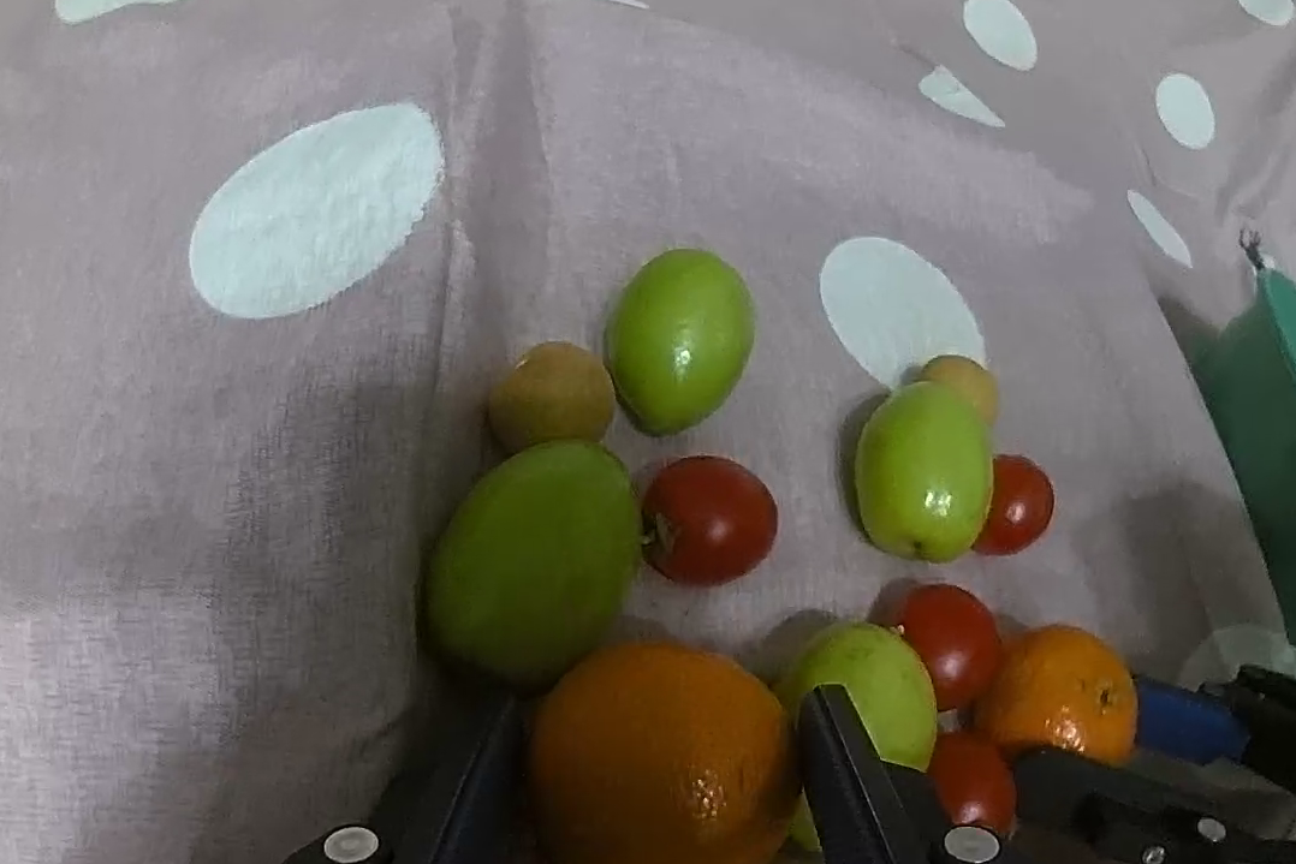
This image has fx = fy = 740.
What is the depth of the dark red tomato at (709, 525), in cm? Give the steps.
Actual size ≈ 2.7 cm
Edges: (709, 456), (709, 584)
Apparent size = 584 - 456 = 128 px
Distance from the camera = focal length * actual size / apparent size = 740 * 2.7 / 128 = 15.6 cm
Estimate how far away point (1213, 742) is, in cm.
15.1
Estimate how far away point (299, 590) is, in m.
0.110
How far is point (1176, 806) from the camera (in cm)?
11.6
